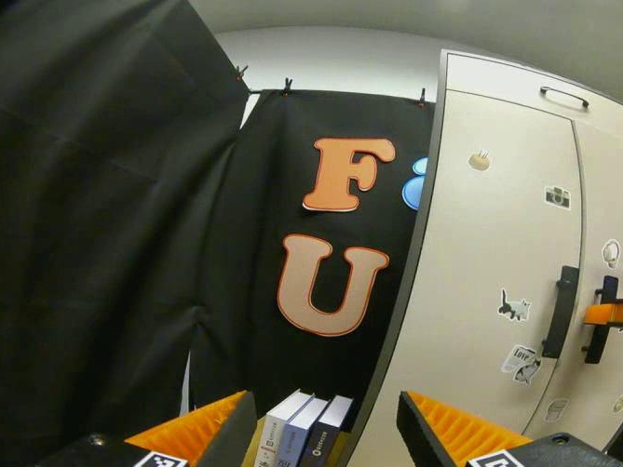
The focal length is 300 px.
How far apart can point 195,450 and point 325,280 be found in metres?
0.82

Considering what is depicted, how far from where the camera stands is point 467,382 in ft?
1.07

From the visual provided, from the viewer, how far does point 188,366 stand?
84.4 cm

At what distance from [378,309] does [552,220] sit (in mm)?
591

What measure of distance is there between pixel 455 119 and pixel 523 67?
25.9 cm

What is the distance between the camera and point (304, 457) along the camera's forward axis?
1.227 ft

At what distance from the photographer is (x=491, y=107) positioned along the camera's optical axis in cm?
42.3

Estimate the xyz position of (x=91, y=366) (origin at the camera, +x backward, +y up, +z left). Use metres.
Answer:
(-0.523, -0.361, 0.560)

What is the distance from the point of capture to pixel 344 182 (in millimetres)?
956

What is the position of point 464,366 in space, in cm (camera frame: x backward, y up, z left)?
(-33.4, -20.8, -20.9)

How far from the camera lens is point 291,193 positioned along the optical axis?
987mm

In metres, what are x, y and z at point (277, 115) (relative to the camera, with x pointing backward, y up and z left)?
(-1.071, 0.519, 0.135)

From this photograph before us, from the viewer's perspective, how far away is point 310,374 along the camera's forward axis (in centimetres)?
84.3

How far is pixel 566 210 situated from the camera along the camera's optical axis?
0.34 metres

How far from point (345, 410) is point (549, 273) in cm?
44.2

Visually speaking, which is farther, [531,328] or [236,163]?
[236,163]

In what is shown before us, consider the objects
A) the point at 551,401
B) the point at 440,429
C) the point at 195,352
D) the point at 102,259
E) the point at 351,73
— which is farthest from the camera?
the point at 351,73

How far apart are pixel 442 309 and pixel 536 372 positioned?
19.5 centimetres

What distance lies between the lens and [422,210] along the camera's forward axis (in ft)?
1.36

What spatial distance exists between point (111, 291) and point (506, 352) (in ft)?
2.64

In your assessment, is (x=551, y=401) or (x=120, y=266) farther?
(x=120, y=266)

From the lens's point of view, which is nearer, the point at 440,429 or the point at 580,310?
the point at 440,429

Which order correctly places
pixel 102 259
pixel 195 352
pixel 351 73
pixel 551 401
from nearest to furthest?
pixel 551 401 → pixel 102 259 → pixel 195 352 → pixel 351 73
